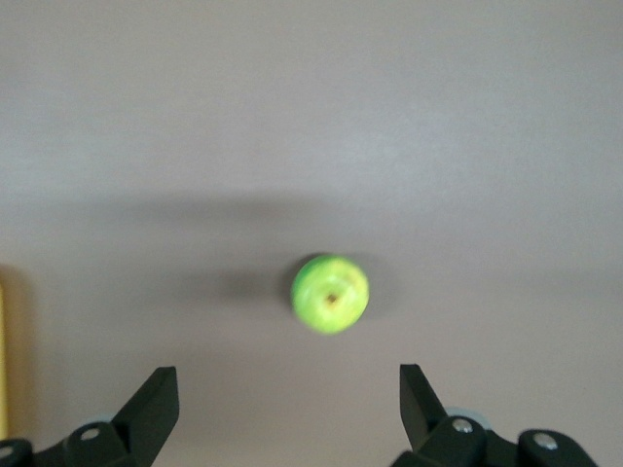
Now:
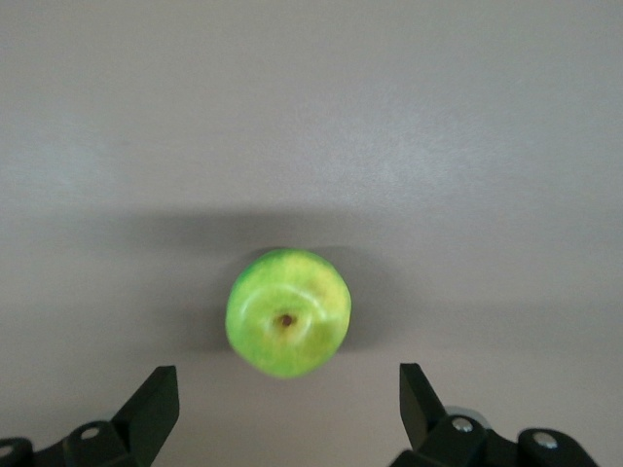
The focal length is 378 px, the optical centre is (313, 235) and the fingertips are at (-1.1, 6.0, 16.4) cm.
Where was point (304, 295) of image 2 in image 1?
[343, 283]
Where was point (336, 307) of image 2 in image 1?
[361, 291]
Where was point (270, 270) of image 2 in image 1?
[323, 269]
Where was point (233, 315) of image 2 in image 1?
[300, 295]
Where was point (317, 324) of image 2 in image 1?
[349, 301]
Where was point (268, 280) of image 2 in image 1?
[322, 275]
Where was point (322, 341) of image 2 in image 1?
[352, 310]
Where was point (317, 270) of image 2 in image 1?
[351, 268]
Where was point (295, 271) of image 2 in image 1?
[338, 269]
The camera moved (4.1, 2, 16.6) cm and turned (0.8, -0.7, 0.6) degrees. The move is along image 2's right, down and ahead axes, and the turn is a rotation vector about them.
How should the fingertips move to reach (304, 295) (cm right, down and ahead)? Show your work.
Match in image 1: (343, 283)
Lens distortion: small
Corrected for the turn = (343, 283) rotated by (-0.8, 0.7, -0.6) degrees = (348, 288)
Disparity in x = 348 - 304 = 44 px
Pixels from centre = 348 - 313 = 35 px
Depth = (focal length × move right - pixels from centre × move ahead) / disparity = (378 × 4.1 - 35 × 16.6) / 44 = (1549.8 - 581) / 44 = 968.8 / 44 = 22.0 cm
Right of the camera = (x - centre x) × depth / focal length = (304 - 313) × 22.0 / 378 = -0.5 cm
Down from the camera = (y - centre y) × depth / focal length = (295 - 235) × 22.0 / 378 = 3.5 cm
From the fingertips = (right, down, depth) - fingertips = (-0.5, 3.5, 22.0) - (-1.1, 6.0, 16.4) = (0.6, -2.5, 5.6) cm
Between the fingers? no
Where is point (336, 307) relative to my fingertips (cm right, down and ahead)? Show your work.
Match in image 1: (361, 291)
Lens distortion: small
Corrected for the turn = (361, 291) rotated by (-0.8, 0.7, -0.6) degrees = (366, 296)
Disparity in x = 366 - 336 = 30 px
Pixels from centre = 366 - 313 = 53 px
Depth = (focal length × move right - pixels from centre × move ahead) / disparity = (378 × 4.1 - 53 × 16.6) / 30 = (1549.8 - 879.8) / 30 = 670 / 30 = 22.3 cm
Right of the camera = (x - centre x) × depth / focal length = (336 - 313) × 22.3 / 378 = 1.4 cm
Down from the camera = (y - centre y) × depth / focal length = (307 - 235) × 22.3 / 378 = 4.2 cm
From the fingertips = (right, down, depth) - fingertips = (1.4, 4.2, 22.3) - (-1.1, 6.0, 16.4) = (2.5, -1.8, 5.9) cm
Between the fingers? no
